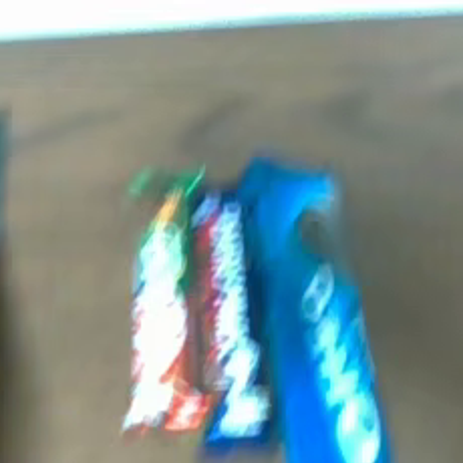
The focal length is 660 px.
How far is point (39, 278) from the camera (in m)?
0.351
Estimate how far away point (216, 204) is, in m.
0.351
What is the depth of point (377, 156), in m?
0.386
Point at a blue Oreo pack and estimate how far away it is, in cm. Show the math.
Pixel: (315, 331)
Edges: (267, 356), (366, 339)
Size in pixels = √((366 - 267)² + (356 - 339)²) = 100 px
Actual size ≈ 4.6 cm
Depth = focal length · actual size / size in pixels = 660 · 4.6 / 100 = 30.4 cm
